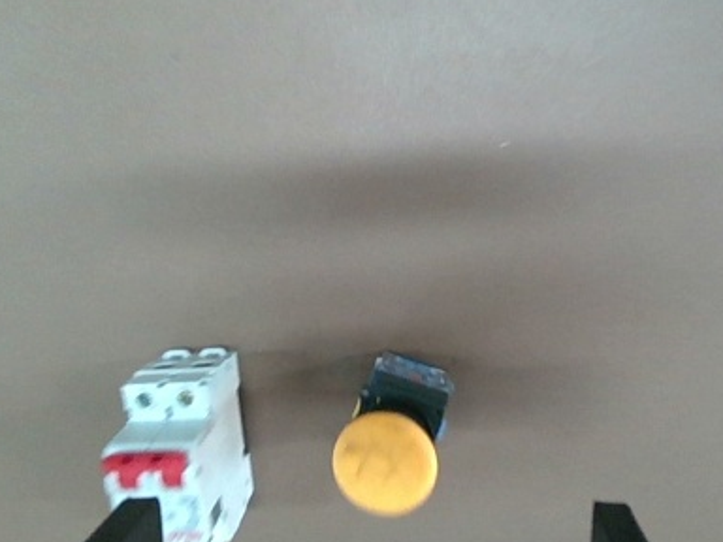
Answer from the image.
Input: What distance is the point at (720, 335) from the camera at? Tell me briefly.
Output: It's about 321 millimetres away.
Input: Find a yellow button and give the pixel.
Output: (388, 462)
Input: Q: distance between the point at (516, 356) and the point at (42, 185)? Tell me briefly.
Output: The distance is about 228 millimetres.
